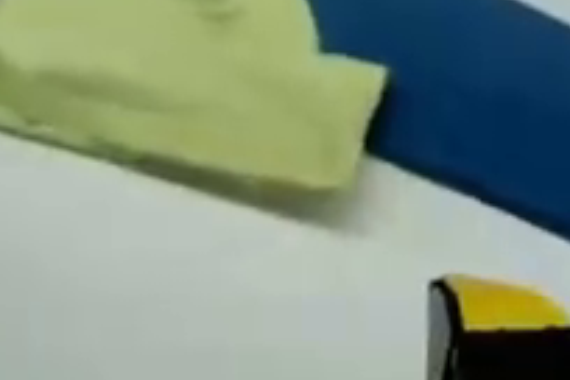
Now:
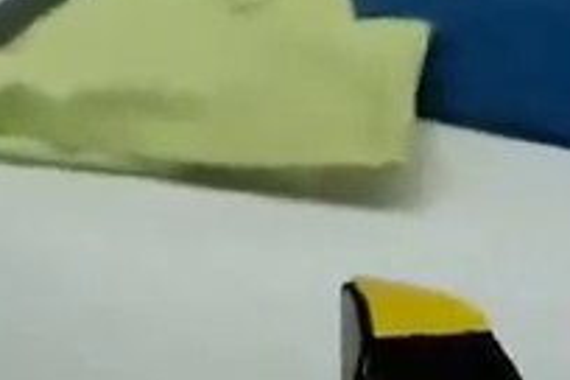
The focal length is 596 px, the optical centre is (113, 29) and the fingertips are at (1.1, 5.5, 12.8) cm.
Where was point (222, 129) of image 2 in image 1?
[181, 129]
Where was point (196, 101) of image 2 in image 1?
[159, 98]
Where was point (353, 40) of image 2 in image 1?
[313, 70]
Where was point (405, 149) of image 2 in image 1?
[350, 179]
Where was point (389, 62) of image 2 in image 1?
[344, 97]
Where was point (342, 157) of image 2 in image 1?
[290, 175]
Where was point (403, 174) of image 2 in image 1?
[342, 200]
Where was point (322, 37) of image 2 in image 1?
[285, 61]
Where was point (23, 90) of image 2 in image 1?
out of view
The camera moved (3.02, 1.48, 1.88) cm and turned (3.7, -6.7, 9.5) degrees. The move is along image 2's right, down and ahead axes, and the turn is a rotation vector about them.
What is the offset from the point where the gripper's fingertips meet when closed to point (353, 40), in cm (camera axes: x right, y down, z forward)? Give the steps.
In image 1: (313, 70)
Lens distortion: large, but it mostly cancels out here
Corrected for the turn = (313, 70) rotated by (-3.7, 6.7, -9.5) degrees = (403, 70)
Disparity in x = 403 - 353 = 50 px
Pixels from centre = 403 - 113 = 290 px
Depth = (focal length * move right - pixels from centre * move ahead) / disparity = (596 * 3.02 - 290 * 1.88) / 50 = (1799.92 - 545.2) / 50 = 1254.72 / 50 = 25.1 cm
Right of the camera ≈ 10.8 cm
Down from the camera ≈ 0.5 cm
From the fingertips = (right, down, depth) - fingertips = (10.8, 0.5, 25.1) - (1.1, 5.5, 12.8) = (9.7, -5.0, 12.3) cm
Is that point where the fingertips would close? no
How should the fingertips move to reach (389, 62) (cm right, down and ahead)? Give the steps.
In image 1: (344, 97)
Lens distortion: large, but it mostly cancels out here
Corrected for the turn = (344, 97) rotated by (-3.7, 6.7, -9.5) degrees = (442, 93)
Disparity in x = 442 - 389 = 53 px
Pixels from centre = 442 - 113 = 329 px
Depth = (focal length * move right - pixels from centre * move ahead) / disparity = (596 * 3.02 - 329 * 1.88) / 53 = (1799.92 - 618.52) / 53 = 1181.4 / 53 = 22.3 cm
Right of the camera ≈ 11.2 cm
Down from the camera ≈ 1.3 cm
From the fingertips = (right, down, depth) - fingertips = (11.2, 1.3, 22.3) - (1.1, 5.5, 12.8) = (10.1, -4.2, 9.5) cm
Is that point where the fingertips would close? no
